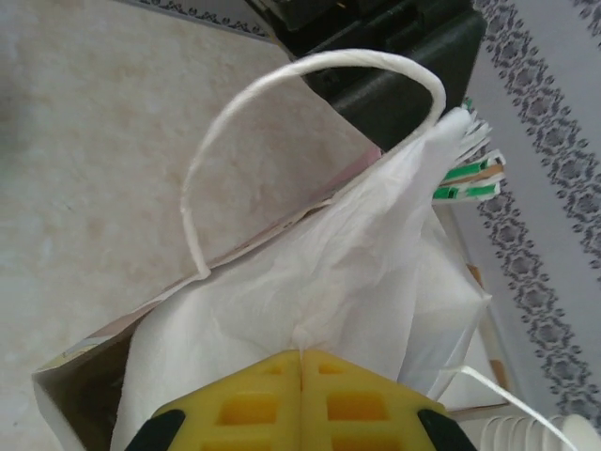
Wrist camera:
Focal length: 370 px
How far off is the surface at x=211, y=185 from whoever took this picture?
Answer:
46.7 cm
So how far is the surface at x=512, y=96 from the surface at x=257, y=33?
Answer:
47.6 cm
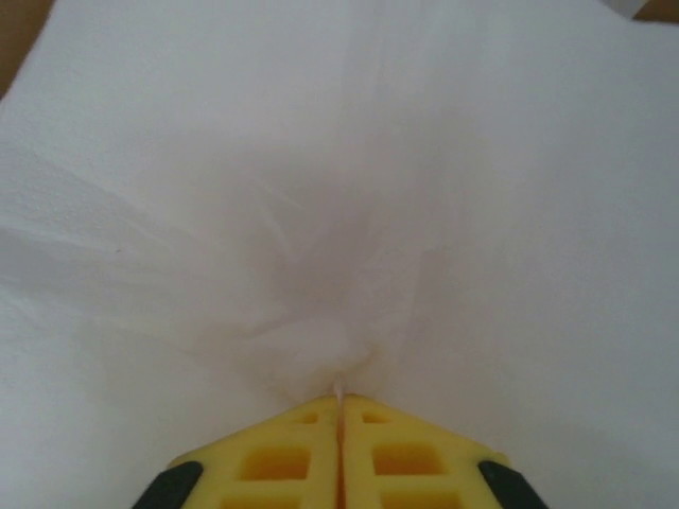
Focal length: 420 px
How far off is the surface at x=318, y=296 from whoever took this picture?
Answer:
8.9 cm
So how far is the surface at x=468, y=18 from the surface at x=359, y=82?
Answer:
3.0 cm
